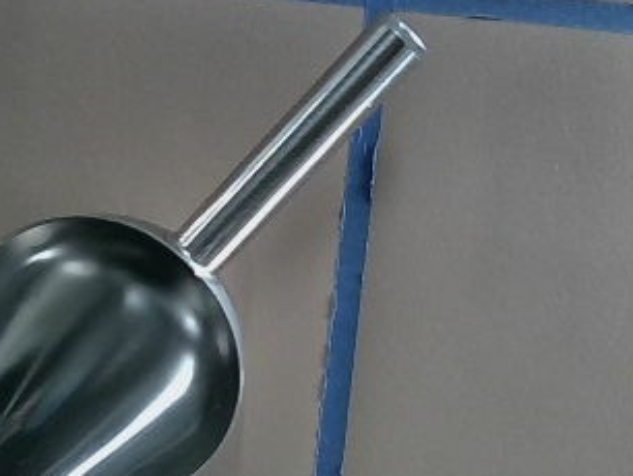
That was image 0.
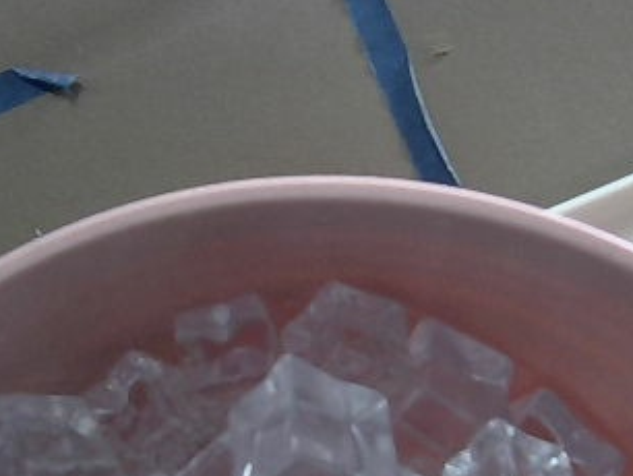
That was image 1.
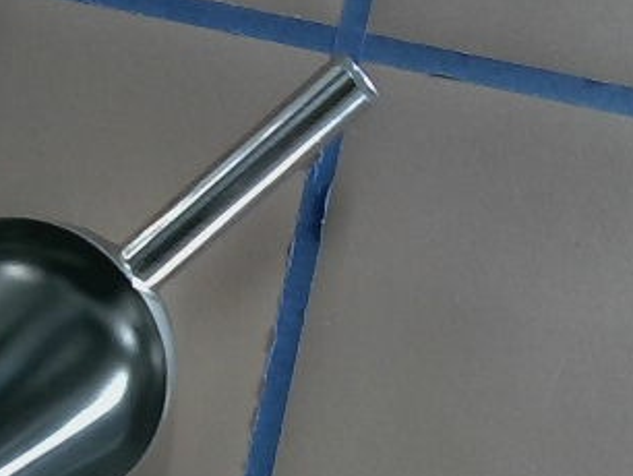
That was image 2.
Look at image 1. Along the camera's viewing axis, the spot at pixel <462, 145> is 24.1 centimeters out.
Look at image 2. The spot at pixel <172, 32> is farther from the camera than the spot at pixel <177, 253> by 4.8 centimeters.
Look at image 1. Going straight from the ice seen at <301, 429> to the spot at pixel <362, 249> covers 3.7 centimeters.
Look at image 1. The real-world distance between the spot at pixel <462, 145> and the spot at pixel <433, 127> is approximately 0.9 centimeters.
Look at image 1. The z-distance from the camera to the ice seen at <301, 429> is 17.2 centimeters.
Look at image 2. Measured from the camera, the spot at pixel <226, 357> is 34.2 centimeters away.
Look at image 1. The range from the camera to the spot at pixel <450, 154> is 24.1 centimeters.
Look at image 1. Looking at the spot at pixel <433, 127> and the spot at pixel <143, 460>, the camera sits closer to the spot at pixel <143, 460>.
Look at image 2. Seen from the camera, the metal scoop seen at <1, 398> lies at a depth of 30.9 centimeters.
